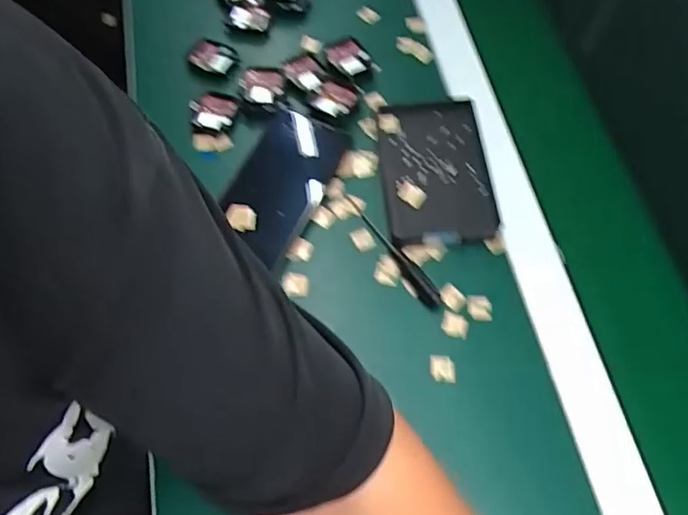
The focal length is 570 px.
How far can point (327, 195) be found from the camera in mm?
497

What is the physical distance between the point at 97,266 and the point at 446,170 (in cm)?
34.6

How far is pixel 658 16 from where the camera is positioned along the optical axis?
1.131m

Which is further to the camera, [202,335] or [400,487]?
[400,487]

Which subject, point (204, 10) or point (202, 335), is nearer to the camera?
point (202, 335)

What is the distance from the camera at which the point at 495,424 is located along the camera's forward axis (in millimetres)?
496

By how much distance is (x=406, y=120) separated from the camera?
0.520 m

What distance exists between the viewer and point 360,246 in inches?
18.85

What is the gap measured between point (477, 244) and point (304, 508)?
285 mm

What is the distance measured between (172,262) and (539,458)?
399 mm

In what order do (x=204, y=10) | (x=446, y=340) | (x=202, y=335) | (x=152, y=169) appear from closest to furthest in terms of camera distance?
1. (x=152, y=169)
2. (x=202, y=335)
3. (x=446, y=340)
4. (x=204, y=10)

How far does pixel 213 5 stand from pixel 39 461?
0.511 meters

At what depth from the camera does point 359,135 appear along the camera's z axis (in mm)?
519

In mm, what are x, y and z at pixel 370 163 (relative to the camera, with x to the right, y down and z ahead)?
(24, -85, 514)

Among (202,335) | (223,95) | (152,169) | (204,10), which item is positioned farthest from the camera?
(204,10)

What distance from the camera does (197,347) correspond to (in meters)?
0.232

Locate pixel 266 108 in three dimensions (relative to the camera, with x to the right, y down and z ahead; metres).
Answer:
(-0.070, -0.136, 0.519)

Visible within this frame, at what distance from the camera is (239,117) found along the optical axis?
1.749ft

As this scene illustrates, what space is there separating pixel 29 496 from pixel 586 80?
4.730 ft

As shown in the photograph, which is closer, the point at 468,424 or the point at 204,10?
the point at 468,424

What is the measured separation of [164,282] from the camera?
219 mm

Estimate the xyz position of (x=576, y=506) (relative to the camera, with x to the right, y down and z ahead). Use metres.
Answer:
(0.198, 0.212, 0.484)

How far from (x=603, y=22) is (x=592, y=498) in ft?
3.239
